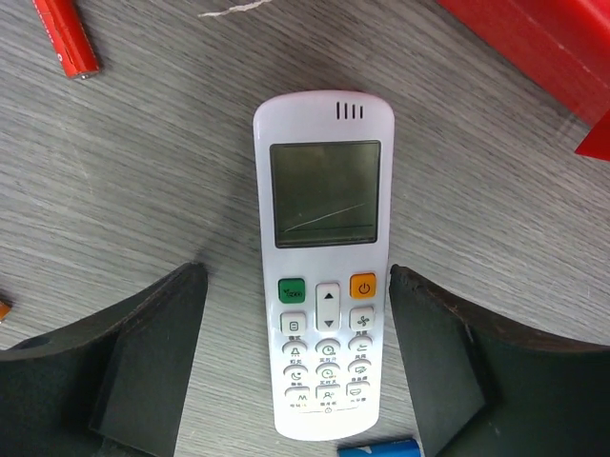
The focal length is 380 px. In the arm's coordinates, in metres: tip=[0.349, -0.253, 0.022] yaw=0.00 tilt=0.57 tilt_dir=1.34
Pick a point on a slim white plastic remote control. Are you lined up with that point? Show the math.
Slim white plastic remote control: at (322, 142)
Going straight down, the gripper lands at: (297, 276)
Gap right in the image ≈ 0.007 m
Gap up in the image ≈ 0.053 m
Image right, in the arm's axes = (cos(yaw), sin(yaw)) = (cos(0.00), sin(0.00)) = (1.000, 0.000)
Image up, in the arm's axes = (-sin(yaw), cos(yaw)) = (0.000, 1.000)
Move = gap right × image right + gap up × image up = 0.007 × (1.000, 0.000) + 0.053 × (0.000, 1.000) = (0.007, 0.053) m
Target = tip + move = (0.349, -0.253) + (0.007, 0.053) = (0.356, -0.200) m
Distance to move = √(0.007² + 0.053²) = 0.053 m
Lined up (within 0.02 m)? 0.053 ≥ 0.02, so no
